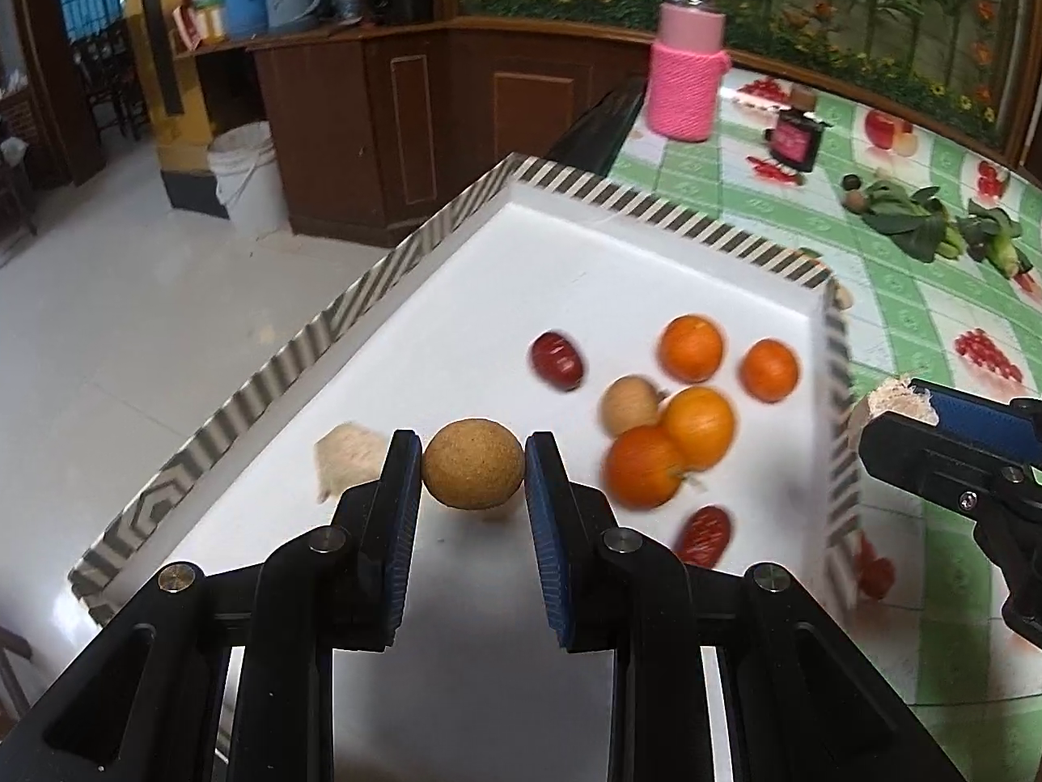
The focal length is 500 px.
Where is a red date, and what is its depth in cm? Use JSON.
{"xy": [558, 359], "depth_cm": 21.1}
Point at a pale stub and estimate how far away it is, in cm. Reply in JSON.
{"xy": [352, 456], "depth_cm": 16.7}
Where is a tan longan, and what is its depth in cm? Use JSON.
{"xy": [629, 404], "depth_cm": 18.5}
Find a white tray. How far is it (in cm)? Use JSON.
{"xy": [558, 254], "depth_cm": 29.0}
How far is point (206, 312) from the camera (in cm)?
145.5
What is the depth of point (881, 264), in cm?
31.1
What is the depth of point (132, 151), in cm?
275.6
